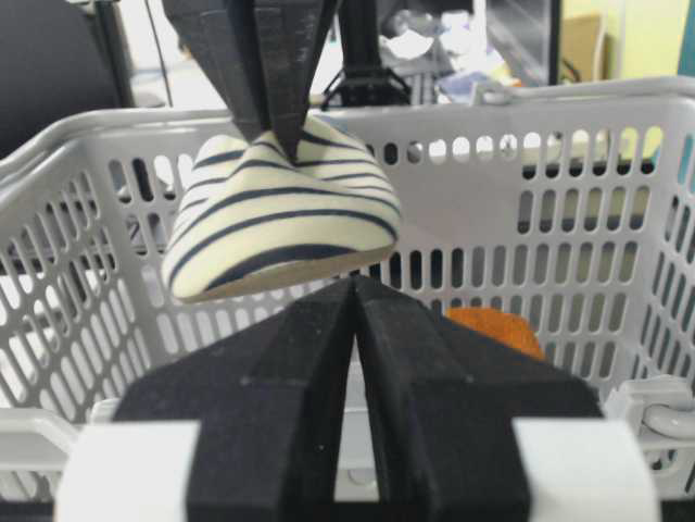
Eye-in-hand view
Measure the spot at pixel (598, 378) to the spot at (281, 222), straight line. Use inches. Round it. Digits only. 12
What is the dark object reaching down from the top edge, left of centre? A robot gripper
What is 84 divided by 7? 12
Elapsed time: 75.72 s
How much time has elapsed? 75.72 s
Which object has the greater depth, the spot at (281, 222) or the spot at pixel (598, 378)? spot at pixel (598, 378)
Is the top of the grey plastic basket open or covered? Open
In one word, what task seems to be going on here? Picking
